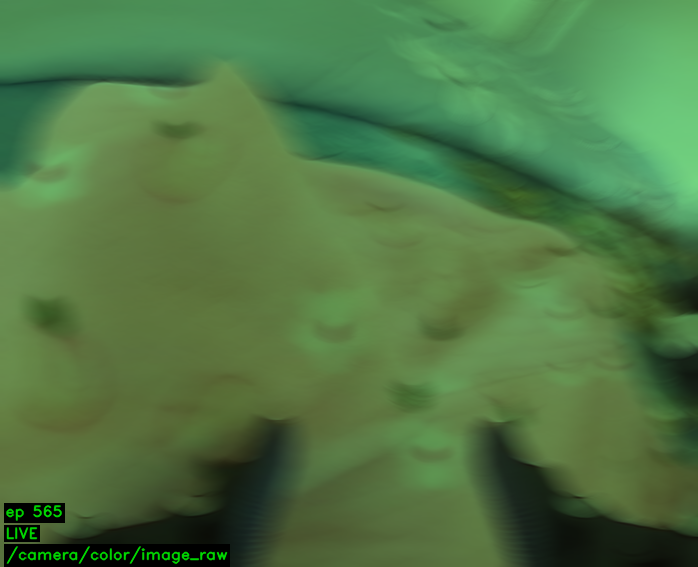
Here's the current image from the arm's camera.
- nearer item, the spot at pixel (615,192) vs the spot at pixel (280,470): The spot at pixel (280,470).
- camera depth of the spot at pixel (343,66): 347 millimetres.
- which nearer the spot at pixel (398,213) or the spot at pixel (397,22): The spot at pixel (398,213).
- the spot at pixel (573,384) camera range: 240 millimetres.
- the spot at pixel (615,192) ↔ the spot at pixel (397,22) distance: 417 millimetres.
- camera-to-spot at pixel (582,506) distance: 65 millimetres.
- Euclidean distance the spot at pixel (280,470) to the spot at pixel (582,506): 75 millimetres.
